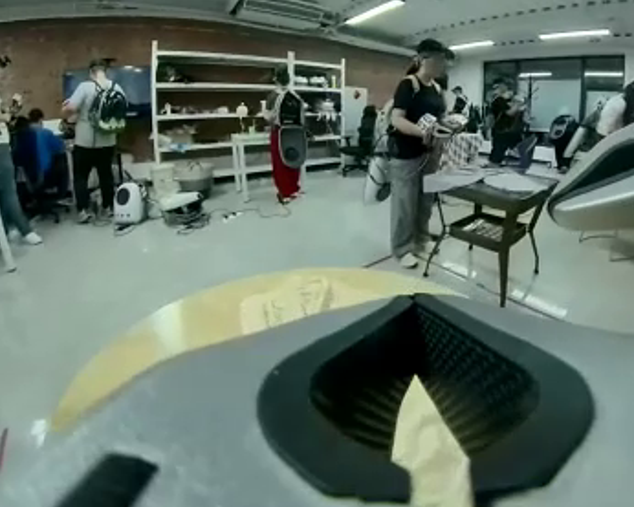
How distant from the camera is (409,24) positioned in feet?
12.310

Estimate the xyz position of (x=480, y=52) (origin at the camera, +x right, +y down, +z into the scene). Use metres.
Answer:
(3.202, -4.035, 3.899)

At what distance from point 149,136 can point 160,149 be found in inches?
17.41

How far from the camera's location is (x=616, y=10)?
1.250 meters

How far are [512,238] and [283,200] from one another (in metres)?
2.640

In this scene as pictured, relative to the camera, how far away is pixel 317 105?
4344mm

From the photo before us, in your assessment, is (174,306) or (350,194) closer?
(174,306)

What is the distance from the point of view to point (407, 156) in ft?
4.985

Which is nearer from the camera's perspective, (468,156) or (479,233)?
(479,233)

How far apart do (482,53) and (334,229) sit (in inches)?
197.06

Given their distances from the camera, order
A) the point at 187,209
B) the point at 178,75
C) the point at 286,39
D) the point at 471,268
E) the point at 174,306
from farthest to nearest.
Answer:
the point at 286,39 → the point at 178,75 → the point at 187,209 → the point at 471,268 → the point at 174,306

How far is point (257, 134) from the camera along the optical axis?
351.3 cm

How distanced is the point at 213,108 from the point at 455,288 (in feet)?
13.533

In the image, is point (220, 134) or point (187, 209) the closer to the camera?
point (187, 209)

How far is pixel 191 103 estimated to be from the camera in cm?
374.7

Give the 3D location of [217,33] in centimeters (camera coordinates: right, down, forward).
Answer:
(-183.0, -321.4, 353.7)

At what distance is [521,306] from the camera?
51.52 inches

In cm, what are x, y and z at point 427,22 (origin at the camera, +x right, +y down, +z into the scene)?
(180.3, -415.1, 354.9)

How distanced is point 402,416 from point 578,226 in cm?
24.4

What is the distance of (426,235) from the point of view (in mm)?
1962

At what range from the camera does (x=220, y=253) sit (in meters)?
2.300

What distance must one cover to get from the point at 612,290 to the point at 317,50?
5.417 meters

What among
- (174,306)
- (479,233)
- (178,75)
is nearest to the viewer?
(174,306)
